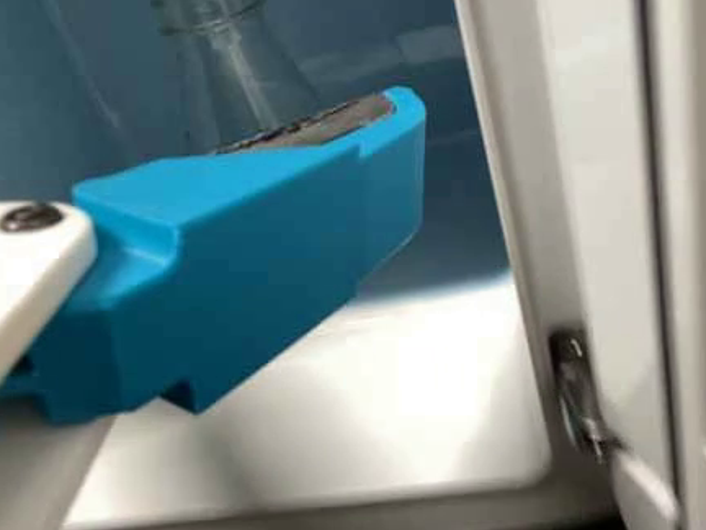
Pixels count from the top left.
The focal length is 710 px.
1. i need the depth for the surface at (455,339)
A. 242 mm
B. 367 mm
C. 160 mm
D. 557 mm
A.
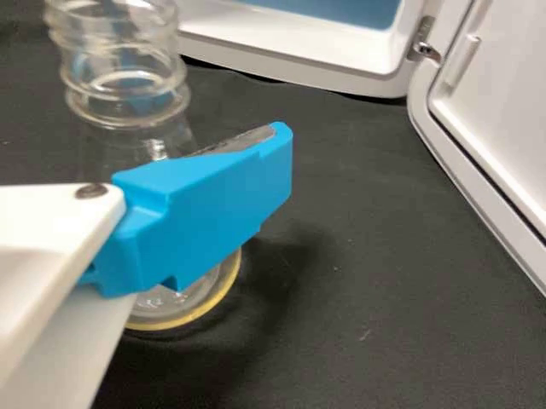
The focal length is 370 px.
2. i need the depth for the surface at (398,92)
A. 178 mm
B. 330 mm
B.
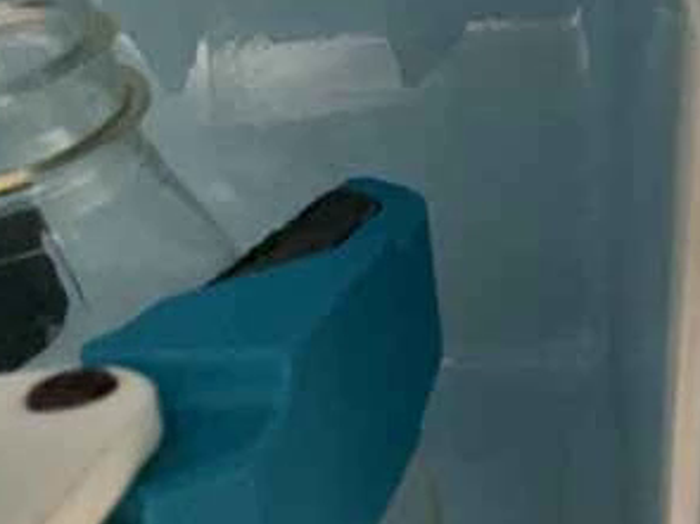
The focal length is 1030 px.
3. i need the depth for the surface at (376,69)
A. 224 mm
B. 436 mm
A.
